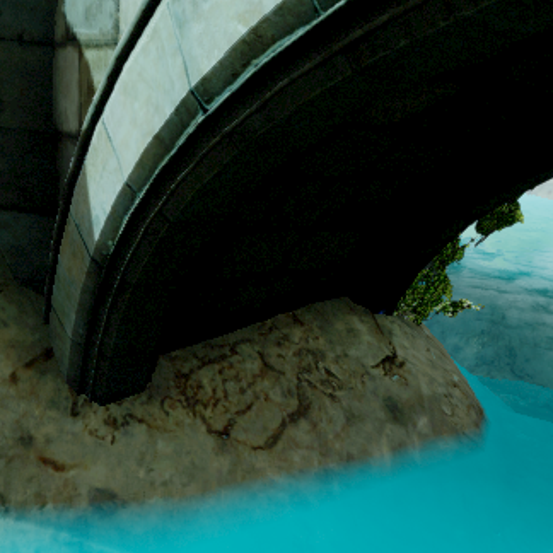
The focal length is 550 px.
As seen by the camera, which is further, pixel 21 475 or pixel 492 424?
pixel 492 424

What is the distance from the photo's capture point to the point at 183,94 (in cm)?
279

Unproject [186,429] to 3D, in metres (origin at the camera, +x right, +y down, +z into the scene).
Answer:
(-0.80, 1.39, 4.72)

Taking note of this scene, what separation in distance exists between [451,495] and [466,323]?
25.6m

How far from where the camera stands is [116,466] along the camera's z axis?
430 centimetres

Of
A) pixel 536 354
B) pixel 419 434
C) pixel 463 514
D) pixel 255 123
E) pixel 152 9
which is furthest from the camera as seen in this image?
pixel 536 354

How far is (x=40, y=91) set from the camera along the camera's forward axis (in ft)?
14.3

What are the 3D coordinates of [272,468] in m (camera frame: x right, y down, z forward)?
(-0.04, 1.76, 4.76)

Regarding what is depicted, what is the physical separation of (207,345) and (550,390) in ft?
34.6

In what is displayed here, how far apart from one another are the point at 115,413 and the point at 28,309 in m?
1.25

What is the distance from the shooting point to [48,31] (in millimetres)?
4187

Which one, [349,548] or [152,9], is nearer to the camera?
[152,9]

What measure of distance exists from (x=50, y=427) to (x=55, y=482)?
0.47m

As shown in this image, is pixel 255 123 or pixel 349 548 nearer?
pixel 255 123

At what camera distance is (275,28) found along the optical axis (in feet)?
7.57

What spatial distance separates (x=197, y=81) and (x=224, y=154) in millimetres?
371

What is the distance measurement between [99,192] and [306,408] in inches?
114

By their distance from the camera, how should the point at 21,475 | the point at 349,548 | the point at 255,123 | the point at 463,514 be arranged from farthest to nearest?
the point at 463,514 → the point at 349,548 → the point at 21,475 → the point at 255,123

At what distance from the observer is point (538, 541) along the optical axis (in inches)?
200

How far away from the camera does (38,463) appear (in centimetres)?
415

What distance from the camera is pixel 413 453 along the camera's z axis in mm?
5472

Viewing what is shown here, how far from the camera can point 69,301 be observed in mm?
4290

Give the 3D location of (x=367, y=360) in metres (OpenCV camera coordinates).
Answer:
(0.99, 0.96, 5.93)
